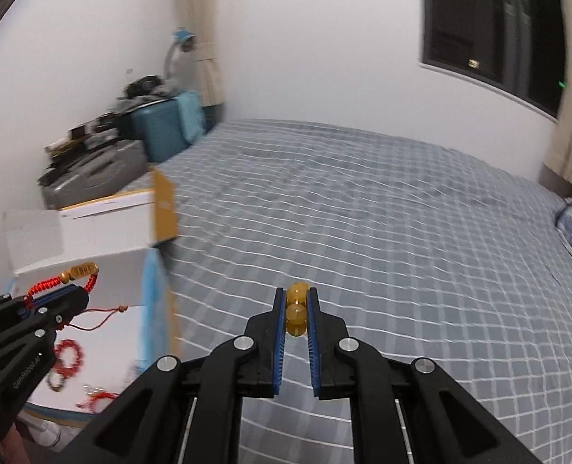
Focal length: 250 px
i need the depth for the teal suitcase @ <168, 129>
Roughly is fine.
0.93 metres

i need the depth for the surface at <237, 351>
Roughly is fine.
0.07 metres

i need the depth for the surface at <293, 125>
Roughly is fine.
1.07 metres

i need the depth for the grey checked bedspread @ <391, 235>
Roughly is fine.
0.54 metres

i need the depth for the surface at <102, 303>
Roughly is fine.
0.33 metres

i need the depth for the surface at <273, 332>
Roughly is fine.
0.08 metres

